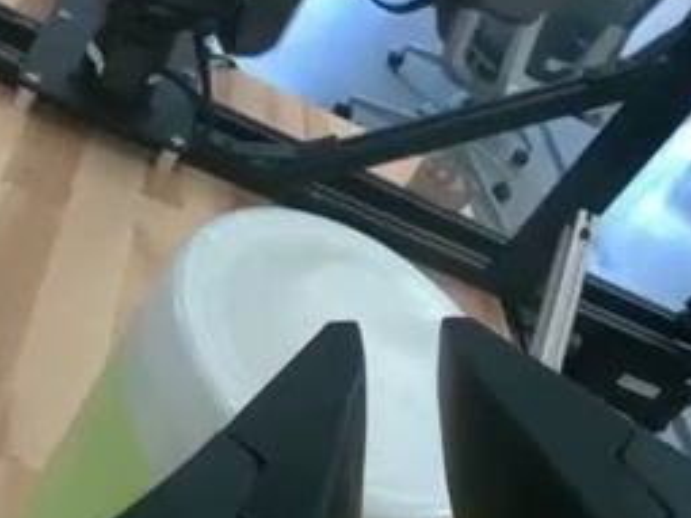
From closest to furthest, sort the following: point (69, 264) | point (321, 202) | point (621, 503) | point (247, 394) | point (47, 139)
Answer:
point (621, 503) < point (247, 394) < point (69, 264) < point (47, 139) < point (321, 202)

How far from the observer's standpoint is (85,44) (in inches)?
24.31

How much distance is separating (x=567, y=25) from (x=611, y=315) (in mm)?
1805

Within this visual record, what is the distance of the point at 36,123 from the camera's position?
58.9cm

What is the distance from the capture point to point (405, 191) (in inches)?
29.84

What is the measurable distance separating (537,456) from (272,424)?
22 mm

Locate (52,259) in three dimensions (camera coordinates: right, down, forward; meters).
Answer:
(-0.169, 0.000, 0.505)

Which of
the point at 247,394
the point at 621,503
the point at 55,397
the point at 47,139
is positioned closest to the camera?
the point at 621,503

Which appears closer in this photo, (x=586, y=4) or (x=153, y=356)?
(x=153, y=356)

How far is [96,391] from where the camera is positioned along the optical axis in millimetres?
239

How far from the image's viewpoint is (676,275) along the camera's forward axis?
3.27m

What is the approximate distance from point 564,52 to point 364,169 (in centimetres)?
189.8

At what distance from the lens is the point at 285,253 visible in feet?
0.81

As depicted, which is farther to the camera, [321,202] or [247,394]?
[321,202]

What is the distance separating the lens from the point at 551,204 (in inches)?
27.75

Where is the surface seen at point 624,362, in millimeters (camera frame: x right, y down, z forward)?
(251, 92, 802)

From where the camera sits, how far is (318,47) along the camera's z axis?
311.4 cm

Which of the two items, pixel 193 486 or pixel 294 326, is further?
pixel 294 326

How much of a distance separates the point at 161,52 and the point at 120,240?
0.476 ft

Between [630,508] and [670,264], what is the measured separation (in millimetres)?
3451

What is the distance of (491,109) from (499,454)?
1.924ft

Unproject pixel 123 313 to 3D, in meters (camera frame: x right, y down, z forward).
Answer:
(-0.128, 0.031, 0.506)

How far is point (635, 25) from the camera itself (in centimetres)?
249.5
